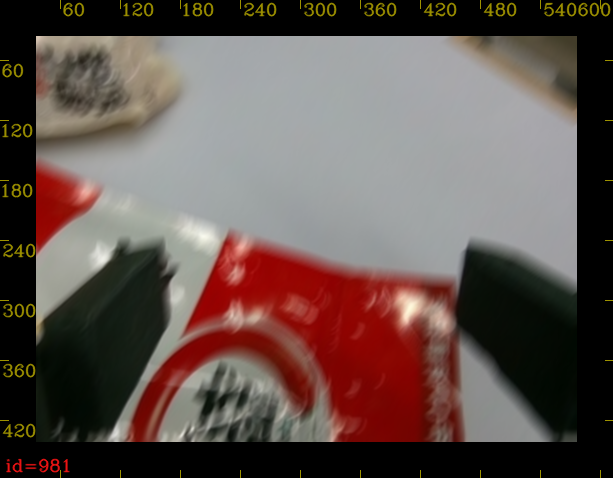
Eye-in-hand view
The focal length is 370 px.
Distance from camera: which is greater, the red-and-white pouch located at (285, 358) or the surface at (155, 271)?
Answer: the red-and-white pouch located at (285, 358)
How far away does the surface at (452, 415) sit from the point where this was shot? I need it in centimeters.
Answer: 13.1 cm
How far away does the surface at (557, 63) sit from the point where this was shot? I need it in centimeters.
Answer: 117.3 cm
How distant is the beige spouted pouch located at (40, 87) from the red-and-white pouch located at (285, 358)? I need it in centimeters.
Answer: 16.9 cm
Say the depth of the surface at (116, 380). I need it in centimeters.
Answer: 6.8 cm
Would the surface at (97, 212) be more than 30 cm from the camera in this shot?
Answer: no
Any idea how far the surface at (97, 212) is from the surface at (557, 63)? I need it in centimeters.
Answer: 143.0 cm
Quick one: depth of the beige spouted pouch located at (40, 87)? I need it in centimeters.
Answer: 16.5 cm
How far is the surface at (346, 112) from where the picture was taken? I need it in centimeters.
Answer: 24.8 cm
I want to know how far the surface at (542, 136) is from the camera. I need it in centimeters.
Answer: 30.1 cm
